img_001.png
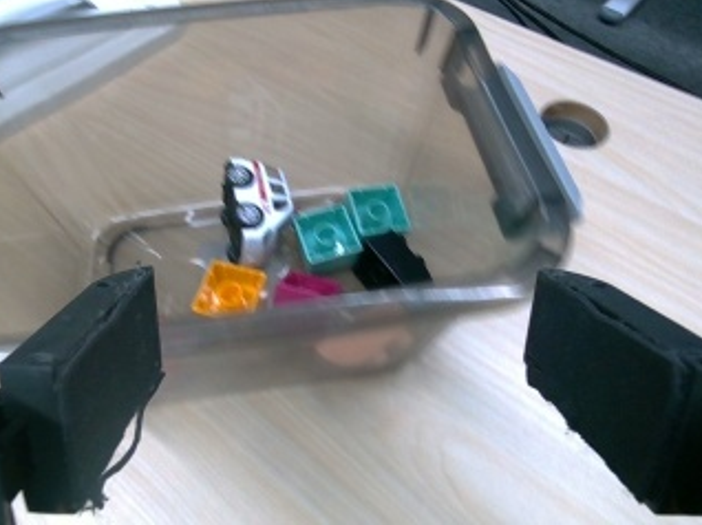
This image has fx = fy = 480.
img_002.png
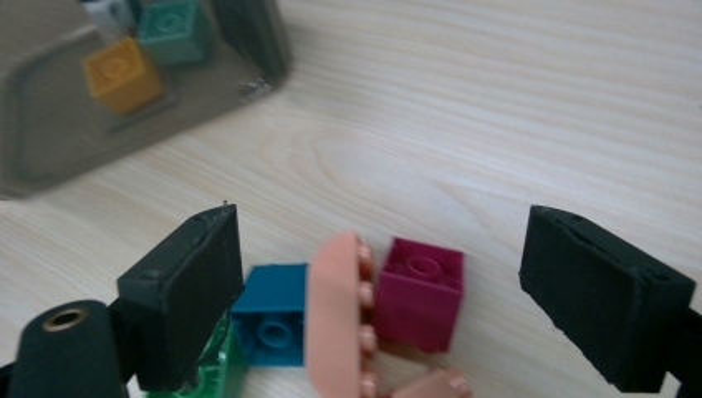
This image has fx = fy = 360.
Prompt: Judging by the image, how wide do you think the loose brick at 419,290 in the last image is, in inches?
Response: ~1.2 in.

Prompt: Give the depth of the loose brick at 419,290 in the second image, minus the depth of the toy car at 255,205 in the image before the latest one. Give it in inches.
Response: -5.2 in.

